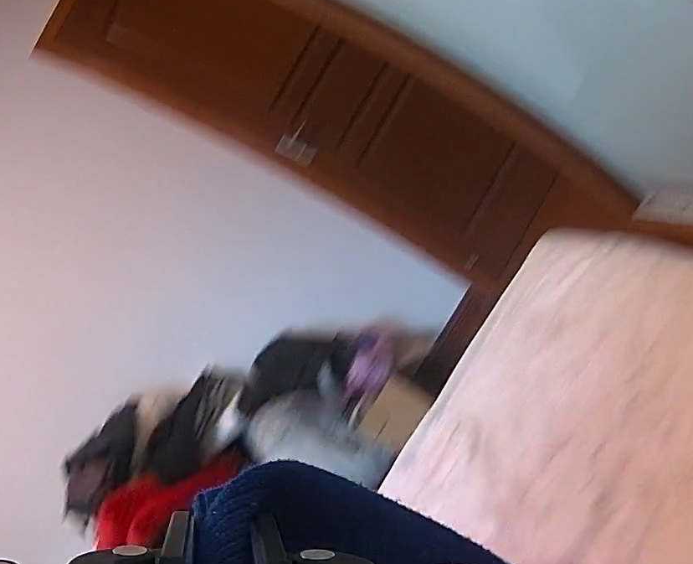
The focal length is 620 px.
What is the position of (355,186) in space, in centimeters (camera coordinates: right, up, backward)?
(3.9, 35.6, -232.3)

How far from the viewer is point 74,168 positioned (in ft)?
7.606

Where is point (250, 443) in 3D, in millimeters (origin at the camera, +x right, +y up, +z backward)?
(-319, -545, -2042)

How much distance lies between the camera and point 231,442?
2.033 m

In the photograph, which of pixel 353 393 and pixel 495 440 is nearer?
pixel 495 440

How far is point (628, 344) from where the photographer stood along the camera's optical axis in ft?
1.353

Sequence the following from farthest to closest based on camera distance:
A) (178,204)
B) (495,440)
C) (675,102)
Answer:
(178,204) > (675,102) > (495,440)

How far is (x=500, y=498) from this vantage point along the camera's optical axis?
46.6cm

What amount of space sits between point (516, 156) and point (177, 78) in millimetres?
1315

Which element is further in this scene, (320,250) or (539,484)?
(320,250)

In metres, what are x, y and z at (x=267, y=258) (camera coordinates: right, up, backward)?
(-0.301, 0.091, -2.386)

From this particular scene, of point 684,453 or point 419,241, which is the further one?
point 419,241

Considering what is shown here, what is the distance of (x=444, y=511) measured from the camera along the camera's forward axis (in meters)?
0.538

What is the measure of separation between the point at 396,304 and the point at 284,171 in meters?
0.661

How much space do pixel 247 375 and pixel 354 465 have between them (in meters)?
0.672

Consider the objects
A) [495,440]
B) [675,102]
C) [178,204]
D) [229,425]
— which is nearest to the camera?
[495,440]

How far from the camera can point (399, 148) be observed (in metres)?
2.314

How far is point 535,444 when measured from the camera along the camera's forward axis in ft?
1.523

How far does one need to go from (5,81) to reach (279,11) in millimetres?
1173

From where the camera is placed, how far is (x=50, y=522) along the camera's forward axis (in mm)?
2464

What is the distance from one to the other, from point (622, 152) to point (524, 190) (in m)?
1.195

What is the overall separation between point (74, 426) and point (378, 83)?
187.2 centimetres

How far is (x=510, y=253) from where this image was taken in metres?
2.359
